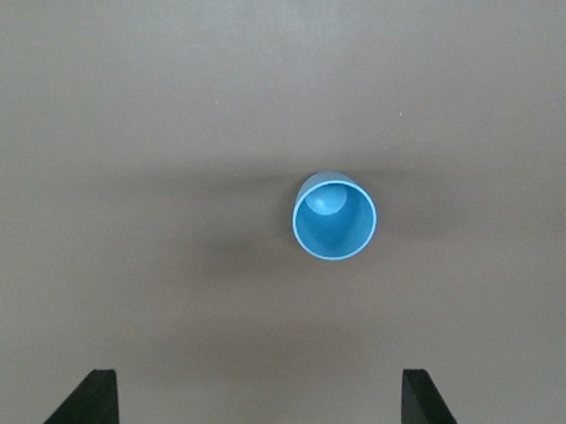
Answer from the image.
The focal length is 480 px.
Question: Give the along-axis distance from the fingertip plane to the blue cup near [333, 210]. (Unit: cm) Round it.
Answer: 38 centimeters

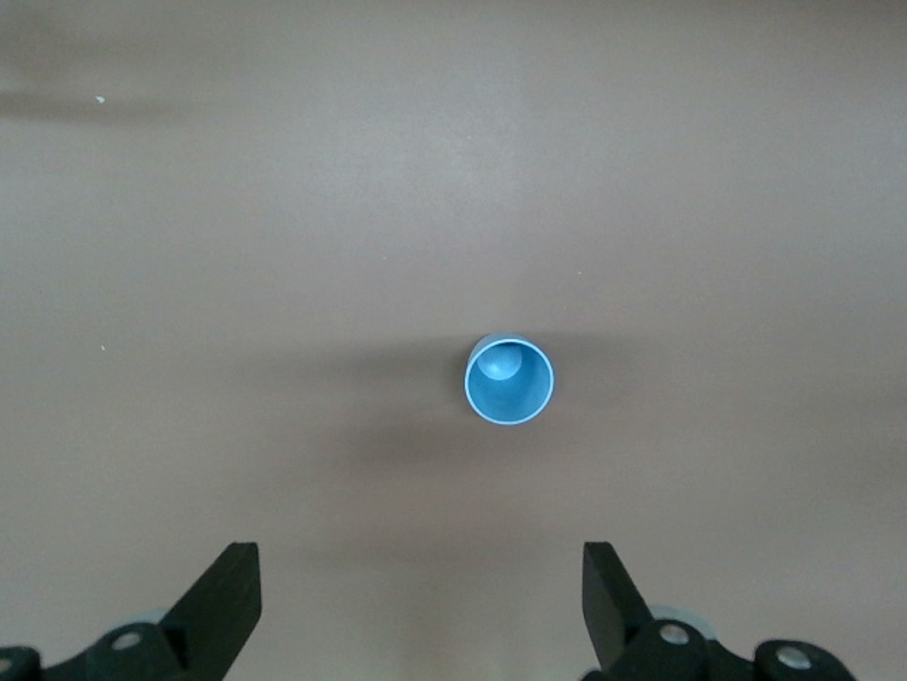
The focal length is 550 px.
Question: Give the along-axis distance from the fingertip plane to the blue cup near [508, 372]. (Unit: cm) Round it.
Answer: 41 centimeters

